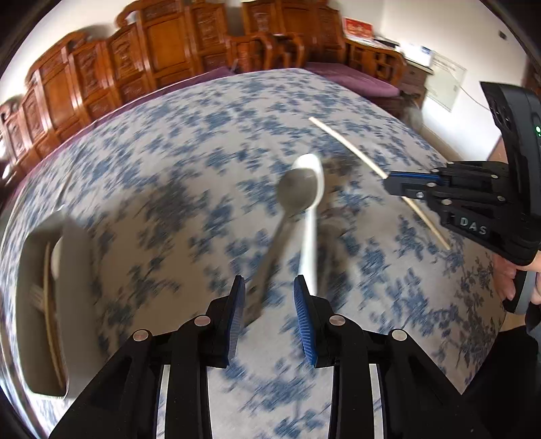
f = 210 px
- pixel [442, 162] range from camera (cm): 26.9
- nearer the camera, pixel [370, 244] or pixel [256, 98]: pixel [370, 244]
- pixel [165, 67] depth (cm): 74.7
- pixel [442, 162] → pixel [361, 233] length (cm): 27.3
- pixel [345, 272] distance from viewpoint (cm): 16.9
- distance from camera to pixel [286, 229] (cm): 19.3
- pixel [361, 233] depth (cm): 19.0
